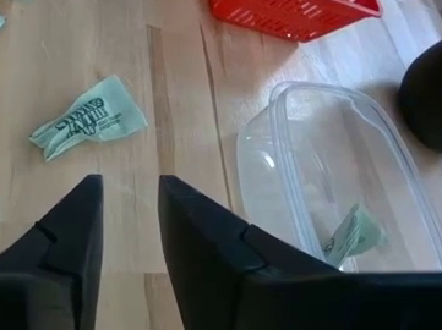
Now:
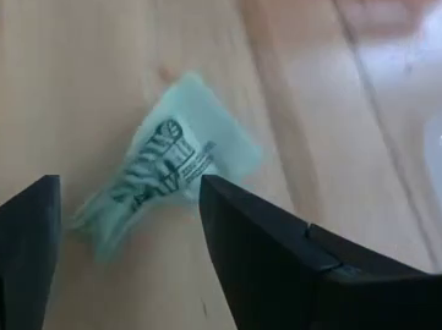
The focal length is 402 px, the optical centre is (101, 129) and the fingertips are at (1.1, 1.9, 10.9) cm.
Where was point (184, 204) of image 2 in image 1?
[96, 144]
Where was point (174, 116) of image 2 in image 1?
[100, 96]
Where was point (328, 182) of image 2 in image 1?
[181, 152]
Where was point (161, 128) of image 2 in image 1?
[92, 101]
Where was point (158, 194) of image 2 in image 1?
[83, 132]
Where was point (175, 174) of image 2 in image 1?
[94, 123]
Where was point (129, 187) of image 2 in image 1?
[66, 123]
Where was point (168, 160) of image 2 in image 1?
[91, 116]
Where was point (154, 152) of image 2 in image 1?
[85, 110]
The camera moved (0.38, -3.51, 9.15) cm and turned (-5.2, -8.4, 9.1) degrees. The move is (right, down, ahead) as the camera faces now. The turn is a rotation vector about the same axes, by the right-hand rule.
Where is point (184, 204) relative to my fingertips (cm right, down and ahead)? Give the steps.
Same point in image 1: (96, 144)
Lens distortion: small
With the camera's turn undone = (96, 144) rotated by (5.2, 8.4, -9.1) degrees = (155, 103)
Disparity in y = 103 - 204 = -101 px
Pixels from centre = 103 - 129 = -26 px
Depth = (focal length * move down - pixels from centre * move ahead) / disparity = (402 * (-3.51) - (-26) * 9.15) / (-101) = (-1411.02 - (-237.9)) / (-101) = -1173.12 / (-101) = 11.6 cm
Right of the camera = (x - centre x) * depth / focal length = (184 - 101) * 11.6 / 402 = 2.4 cm
Down from the camera = (y - centre y) * depth / focal length = (204 - 129) * 11.6 / 402 = 2.2 cm
From the fingertips = (right, down, depth) - fingertips = (2.4, 2.2, 11.6) - (1.1, 1.9, 10.9) = (1.3, 0.3, 0.7) cm
Between the fingers? maybe
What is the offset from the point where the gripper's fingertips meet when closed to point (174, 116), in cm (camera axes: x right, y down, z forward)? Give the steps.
Same point in image 1: (100, 96)
Lens distortion: small
With the camera's turn undone = (100, 96) rotated by (5.2, 8.4, -9.1) degrees = (151, 54)
Disparity in y = 54 - 116 = -62 px
Pixels from centre = 54 - 129 = -75 px
Depth = (focal length * move down - pixels from centre * move ahead) / disparity = (402 * (-3.51) - (-75) * 9.15) / (-62) = (-1411.02 - (-686.25)) / (-62) = -724.77 / (-62) = 11.7 cm
Right of the camera = (x - centre x) * depth / focal length = (174 - 101) * 11.7 / 402 = 2.1 cm
Down from the camera = (y - centre y) * depth / focal length = (116 - 129) * 11.7 / 402 = -0.4 cm
From the fingertips = (right, down, depth) - fingertips = (2.1, -0.4, 11.7) - (1.1, 1.9, 10.9) = (1.0, -2.3, 0.8) cm
Between the fingers? no
